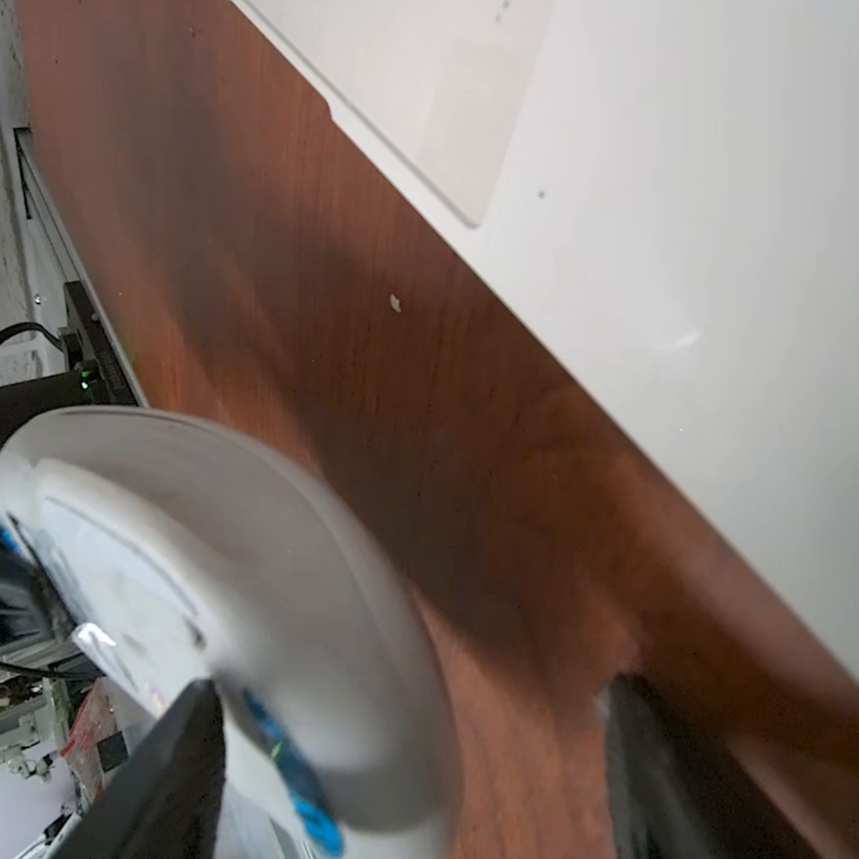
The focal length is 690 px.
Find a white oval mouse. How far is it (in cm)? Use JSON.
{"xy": [281, 578], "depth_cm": 9.5}
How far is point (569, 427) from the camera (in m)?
0.10
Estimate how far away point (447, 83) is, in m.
0.09
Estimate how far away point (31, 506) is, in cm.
12.1
